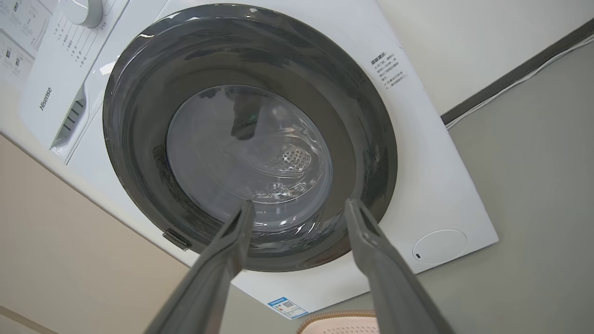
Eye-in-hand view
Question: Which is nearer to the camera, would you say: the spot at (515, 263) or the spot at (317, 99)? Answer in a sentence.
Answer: The spot at (317, 99) is nearer the lens.

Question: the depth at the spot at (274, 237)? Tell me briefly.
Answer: Roughly 0.492 m from the viewpoint.

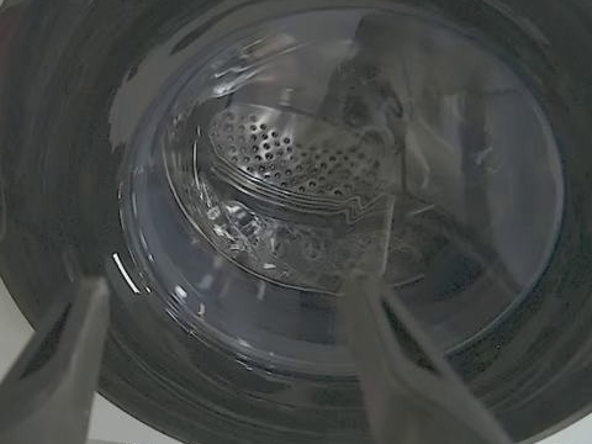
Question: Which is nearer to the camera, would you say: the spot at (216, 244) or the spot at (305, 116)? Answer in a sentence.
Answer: The spot at (305, 116) is nearer the lens.

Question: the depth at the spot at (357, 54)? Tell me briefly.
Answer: Roughly 0.393 m from the viewpoint.

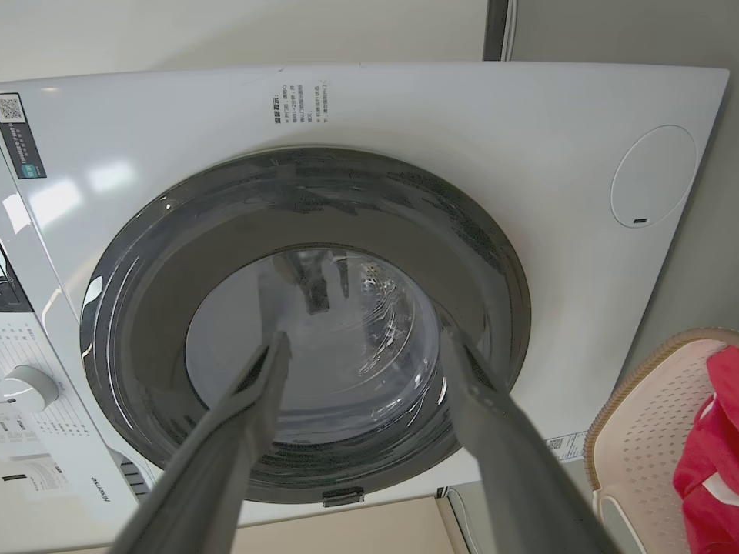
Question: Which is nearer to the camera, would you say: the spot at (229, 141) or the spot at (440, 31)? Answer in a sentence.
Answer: The spot at (229, 141) is nearer the lens.

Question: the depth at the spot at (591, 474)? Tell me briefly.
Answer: Roughly 0.445 m from the viewpoint.

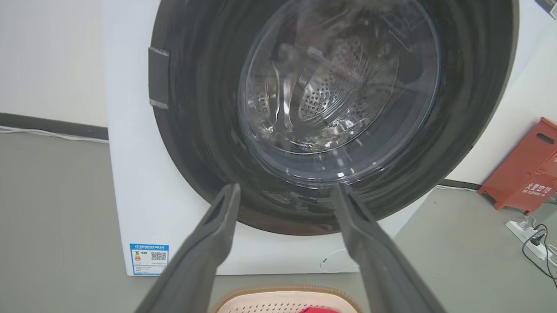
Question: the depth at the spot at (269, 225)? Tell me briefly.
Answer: Roughly 0.441 m from the viewpoint.

